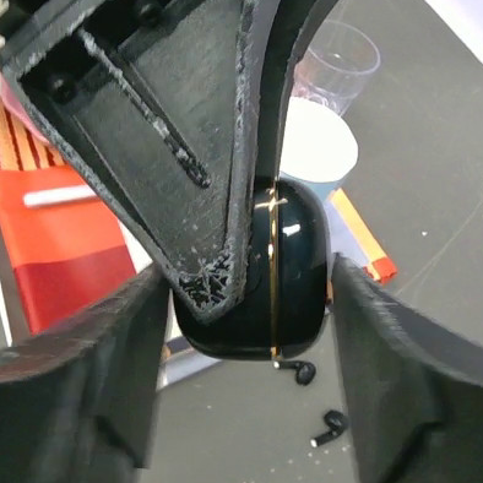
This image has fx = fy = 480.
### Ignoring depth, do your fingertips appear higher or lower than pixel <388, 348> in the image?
higher

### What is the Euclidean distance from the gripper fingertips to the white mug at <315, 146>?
243 mm

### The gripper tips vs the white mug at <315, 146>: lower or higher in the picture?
lower

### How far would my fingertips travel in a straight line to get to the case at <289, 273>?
20 mm

